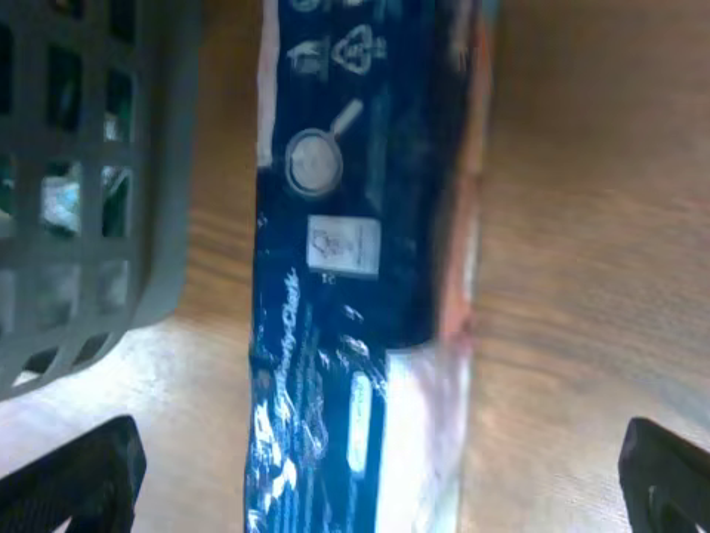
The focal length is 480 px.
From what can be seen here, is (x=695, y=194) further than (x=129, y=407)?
No

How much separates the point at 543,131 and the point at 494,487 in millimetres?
138

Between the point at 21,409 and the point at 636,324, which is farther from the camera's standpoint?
the point at 21,409

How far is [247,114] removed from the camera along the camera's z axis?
22.3 cm

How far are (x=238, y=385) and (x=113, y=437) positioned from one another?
0.493ft

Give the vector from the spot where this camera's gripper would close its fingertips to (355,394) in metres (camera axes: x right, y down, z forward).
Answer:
(-0.005, -0.002, 0.029)

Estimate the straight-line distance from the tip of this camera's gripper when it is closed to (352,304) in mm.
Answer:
37

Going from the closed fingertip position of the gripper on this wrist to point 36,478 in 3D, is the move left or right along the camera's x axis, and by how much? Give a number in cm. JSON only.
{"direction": "left", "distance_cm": 5.1}

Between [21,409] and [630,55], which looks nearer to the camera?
[630,55]

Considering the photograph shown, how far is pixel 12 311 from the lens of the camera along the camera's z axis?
15.8cm

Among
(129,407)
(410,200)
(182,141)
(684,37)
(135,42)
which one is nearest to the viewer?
(410,200)

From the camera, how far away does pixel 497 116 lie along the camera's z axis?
6.99 inches

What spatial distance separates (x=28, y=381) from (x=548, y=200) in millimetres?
198

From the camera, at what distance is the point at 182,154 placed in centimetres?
22.8

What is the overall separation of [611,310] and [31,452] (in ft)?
1.093

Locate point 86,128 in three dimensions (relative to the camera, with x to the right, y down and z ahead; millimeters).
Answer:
(-91, -47, 168)

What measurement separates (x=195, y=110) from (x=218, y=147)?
23 mm

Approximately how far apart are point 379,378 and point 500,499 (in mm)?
104

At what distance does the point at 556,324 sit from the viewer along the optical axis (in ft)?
0.568

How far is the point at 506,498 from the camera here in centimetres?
18.4

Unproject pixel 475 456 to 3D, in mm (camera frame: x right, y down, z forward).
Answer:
(48, 76, 189)

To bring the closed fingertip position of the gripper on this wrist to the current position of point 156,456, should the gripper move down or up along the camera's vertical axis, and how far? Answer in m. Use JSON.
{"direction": "down", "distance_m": 0.066}

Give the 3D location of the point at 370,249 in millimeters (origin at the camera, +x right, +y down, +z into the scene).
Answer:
(4, -4, 119)

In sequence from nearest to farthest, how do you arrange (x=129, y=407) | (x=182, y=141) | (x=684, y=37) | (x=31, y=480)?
1. (x=31, y=480)
2. (x=684, y=37)
3. (x=182, y=141)
4. (x=129, y=407)

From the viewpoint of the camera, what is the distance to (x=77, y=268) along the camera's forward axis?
0.580ft

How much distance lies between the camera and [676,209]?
155mm

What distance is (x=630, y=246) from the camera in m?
0.161
